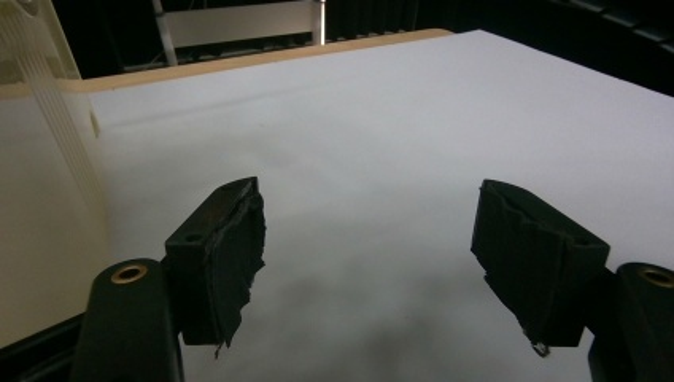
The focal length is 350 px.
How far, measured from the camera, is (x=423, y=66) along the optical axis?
0.484 m

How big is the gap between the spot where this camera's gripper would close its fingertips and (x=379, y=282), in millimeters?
110

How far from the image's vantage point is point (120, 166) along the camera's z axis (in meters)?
0.289

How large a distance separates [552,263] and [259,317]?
158mm

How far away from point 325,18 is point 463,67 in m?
1.521

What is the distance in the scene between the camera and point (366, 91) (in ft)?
1.362

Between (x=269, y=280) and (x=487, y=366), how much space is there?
12.7cm

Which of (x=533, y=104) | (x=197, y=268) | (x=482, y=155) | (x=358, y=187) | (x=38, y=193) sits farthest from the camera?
(x=533, y=104)

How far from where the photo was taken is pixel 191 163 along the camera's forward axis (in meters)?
0.296

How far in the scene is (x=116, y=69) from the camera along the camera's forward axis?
148.9cm

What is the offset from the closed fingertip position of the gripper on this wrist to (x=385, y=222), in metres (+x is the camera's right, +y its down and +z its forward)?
(0.025, 0.015, 0.137)

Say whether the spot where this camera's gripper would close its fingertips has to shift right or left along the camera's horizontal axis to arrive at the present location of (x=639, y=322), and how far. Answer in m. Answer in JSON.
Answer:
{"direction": "right", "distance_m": 0.042}

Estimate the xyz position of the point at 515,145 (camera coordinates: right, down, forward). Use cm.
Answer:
(17.4, -4.5, 33.5)

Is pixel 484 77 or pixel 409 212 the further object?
pixel 484 77

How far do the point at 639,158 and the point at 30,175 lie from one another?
466 mm

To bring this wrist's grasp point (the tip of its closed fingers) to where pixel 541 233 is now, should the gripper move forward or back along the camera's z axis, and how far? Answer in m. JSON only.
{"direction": "back", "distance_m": 0.038}

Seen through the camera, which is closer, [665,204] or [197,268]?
[197,268]

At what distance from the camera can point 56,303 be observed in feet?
0.616

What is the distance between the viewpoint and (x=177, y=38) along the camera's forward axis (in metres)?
1.612

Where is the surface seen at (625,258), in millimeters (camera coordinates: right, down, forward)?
(196, 46, 232)

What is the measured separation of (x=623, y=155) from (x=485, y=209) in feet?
1.096

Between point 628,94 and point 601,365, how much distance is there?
0.513m

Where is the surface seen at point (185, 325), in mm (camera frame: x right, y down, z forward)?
(-32, 28, 73)

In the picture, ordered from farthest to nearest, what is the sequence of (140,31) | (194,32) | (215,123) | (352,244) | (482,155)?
(194,32) > (140,31) > (215,123) > (482,155) > (352,244)

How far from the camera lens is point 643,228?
0.837 feet

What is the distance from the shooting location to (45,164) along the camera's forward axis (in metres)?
0.167

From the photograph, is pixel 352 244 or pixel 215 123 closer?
pixel 352 244
